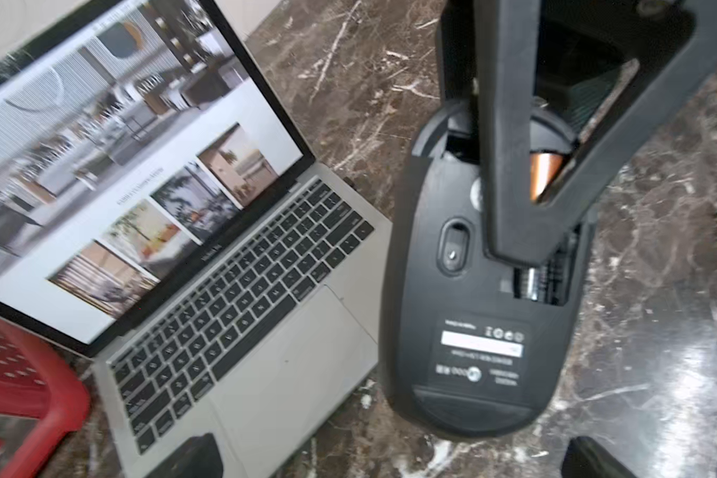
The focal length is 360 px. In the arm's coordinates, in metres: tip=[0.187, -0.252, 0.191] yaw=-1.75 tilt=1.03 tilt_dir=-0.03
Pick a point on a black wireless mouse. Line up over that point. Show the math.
Black wireless mouse: at (470, 321)
Where the gripper would land: (454, 471)
Offset right in the image ≈ 0.025 m
Offset up in the image ≈ 0.029 m
Image right, in the arm's axes = (cos(yaw), sin(yaw)) = (cos(-1.75), sin(-1.75)) = (-0.178, -0.984)
Image up, in the arm's axes = (-sin(yaw), cos(yaw)) = (0.984, -0.178)
Move = offset right × image right + offset up × image up = 0.025 × (-0.178, -0.984) + 0.029 × (0.984, -0.178) = (0.024, -0.030) m
New position = tip + move = (0.187, -0.252) + (0.024, -0.030) = (0.211, -0.282) m
Length of the move = √(0.024² + (-0.030)²) = 0.038 m
Lined up to begin with (within 0.02 m)? 0.038 ≥ 0.02, so no
